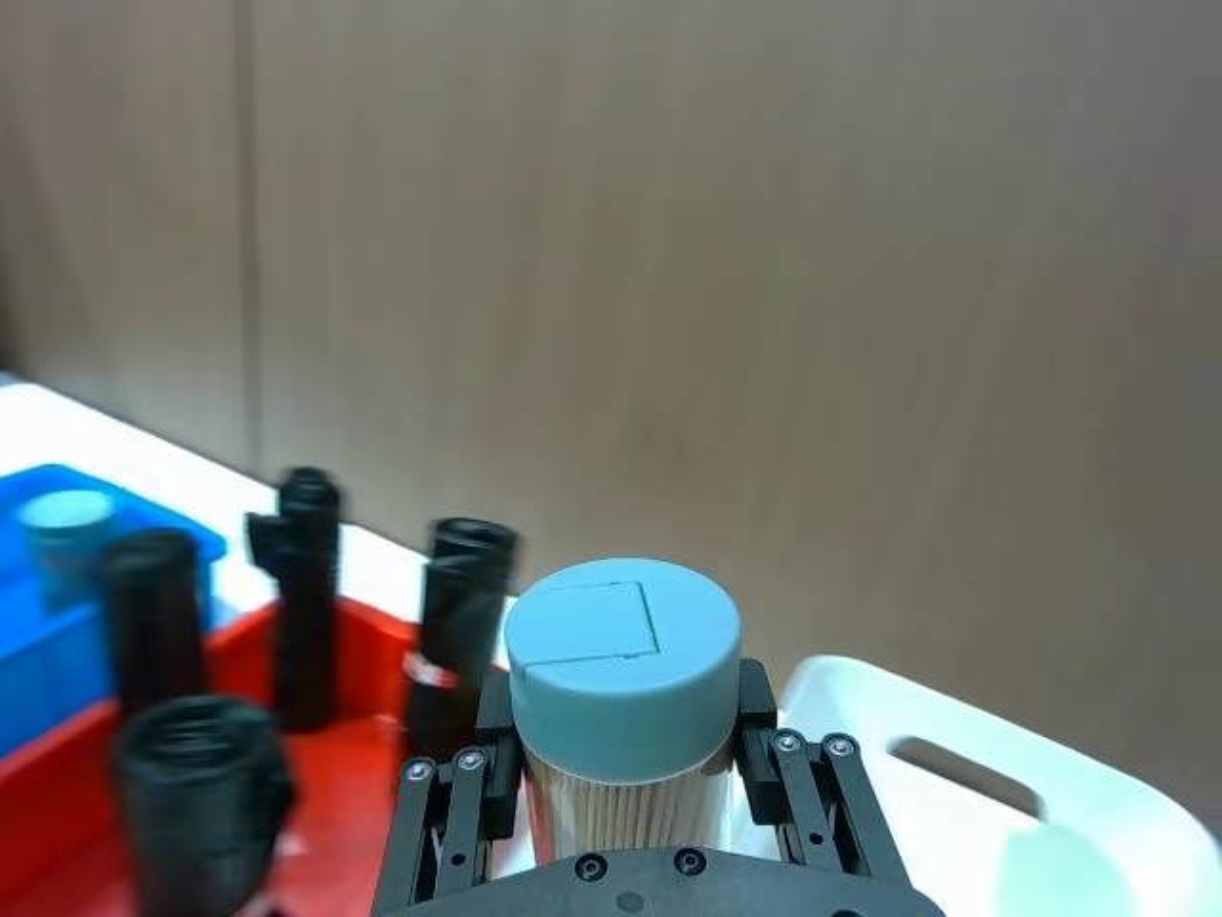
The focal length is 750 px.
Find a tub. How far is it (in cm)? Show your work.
Pixel: (629, 660)
Edges: (516, 716), (737, 695)
Apparent size = sqrt((737 - 516)^2 + (716 - 695)^2) = 222 px
Physical size: about 4.0 cm
Depth = focal length * physical size / apparent size = 750 * 4.0 / 222 = 13.5 cm
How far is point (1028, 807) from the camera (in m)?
0.48
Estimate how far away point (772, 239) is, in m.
0.43
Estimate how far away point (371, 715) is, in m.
0.47
